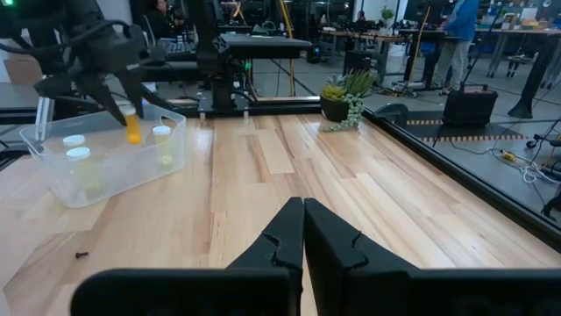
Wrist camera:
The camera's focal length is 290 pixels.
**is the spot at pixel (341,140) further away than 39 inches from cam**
no

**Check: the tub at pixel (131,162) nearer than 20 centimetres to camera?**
no

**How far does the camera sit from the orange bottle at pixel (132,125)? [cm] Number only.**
45.9

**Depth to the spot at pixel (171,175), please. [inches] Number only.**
17.8

